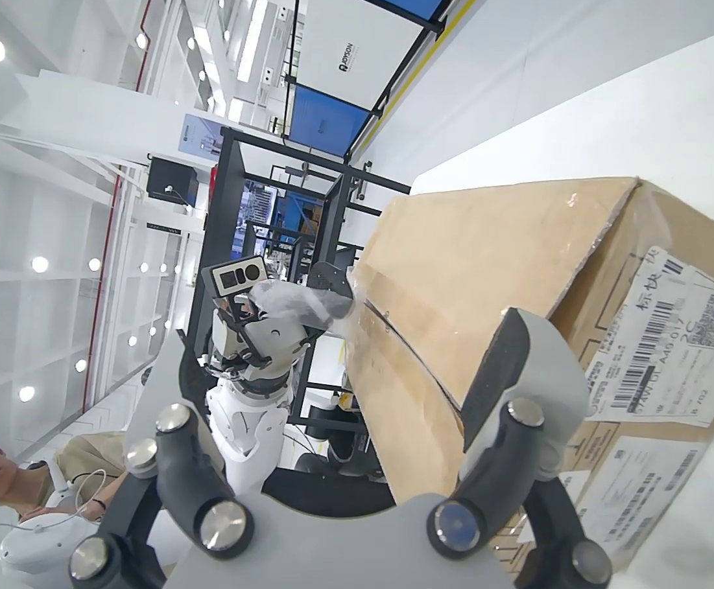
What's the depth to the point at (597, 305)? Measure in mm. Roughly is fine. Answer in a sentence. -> The point at (597, 305) appears at a camera distance of 128 mm.
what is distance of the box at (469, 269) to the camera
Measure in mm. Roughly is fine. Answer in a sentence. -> The camera sees the box at (469, 269) at a depth of 190 mm.
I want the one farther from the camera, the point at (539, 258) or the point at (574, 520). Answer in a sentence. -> Ranking the point at (539, 258) and the point at (574, 520) by depth, the farther comes out as the point at (539, 258).
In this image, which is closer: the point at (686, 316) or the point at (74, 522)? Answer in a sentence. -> From the camera's viewpoint, the closer of the point at (686, 316) and the point at (74, 522) is the point at (686, 316).
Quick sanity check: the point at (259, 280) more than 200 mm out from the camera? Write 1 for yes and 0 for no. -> 1
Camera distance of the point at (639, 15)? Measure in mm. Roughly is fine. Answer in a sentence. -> The z-distance from the camera to the point at (639, 15) is 876 mm.
